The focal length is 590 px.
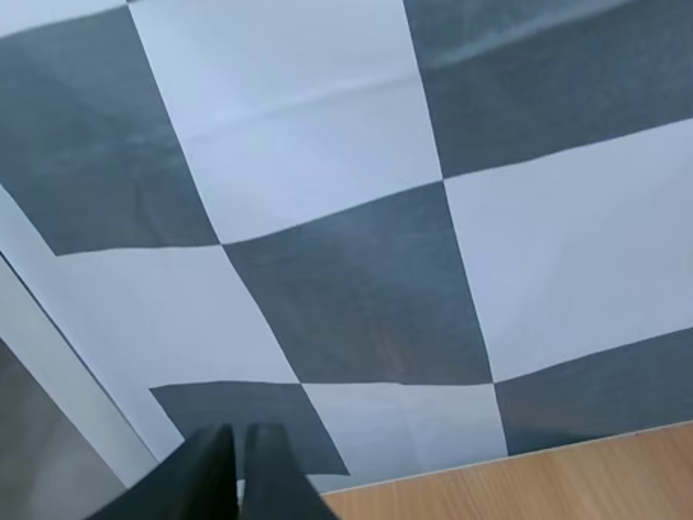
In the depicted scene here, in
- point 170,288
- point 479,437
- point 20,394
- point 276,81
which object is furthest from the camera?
point 20,394

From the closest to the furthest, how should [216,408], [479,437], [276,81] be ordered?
[276,81], [479,437], [216,408]

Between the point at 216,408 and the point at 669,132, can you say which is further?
the point at 216,408

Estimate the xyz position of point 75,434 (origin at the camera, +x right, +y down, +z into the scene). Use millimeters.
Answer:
(-847, 544, 1752)

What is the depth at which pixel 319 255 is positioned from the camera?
41.5 centimetres

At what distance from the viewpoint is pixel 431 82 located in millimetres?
367

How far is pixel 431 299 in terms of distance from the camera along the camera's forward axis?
430mm

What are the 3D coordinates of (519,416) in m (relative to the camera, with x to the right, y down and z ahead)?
(0.136, 0.124, 0.470)

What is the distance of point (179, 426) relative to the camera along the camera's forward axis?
1.877 feet

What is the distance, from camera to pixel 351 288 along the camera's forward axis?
0.429 metres

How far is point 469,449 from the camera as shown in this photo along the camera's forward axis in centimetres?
50.5

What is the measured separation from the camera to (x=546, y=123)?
1.246 ft

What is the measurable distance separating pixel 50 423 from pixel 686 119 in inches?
77.50

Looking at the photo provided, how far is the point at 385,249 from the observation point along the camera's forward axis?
1.363 ft

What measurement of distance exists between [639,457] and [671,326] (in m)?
0.102

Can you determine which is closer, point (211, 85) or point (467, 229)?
point (211, 85)

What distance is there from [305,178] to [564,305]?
0.679ft

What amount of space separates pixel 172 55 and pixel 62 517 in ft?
5.109

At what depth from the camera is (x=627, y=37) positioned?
1.170 ft

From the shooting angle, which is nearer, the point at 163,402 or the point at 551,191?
the point at 551,191

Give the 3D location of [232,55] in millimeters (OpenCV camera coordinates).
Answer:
(-68, -122, 356)

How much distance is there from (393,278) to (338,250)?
44 mm

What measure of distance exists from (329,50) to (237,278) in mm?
169
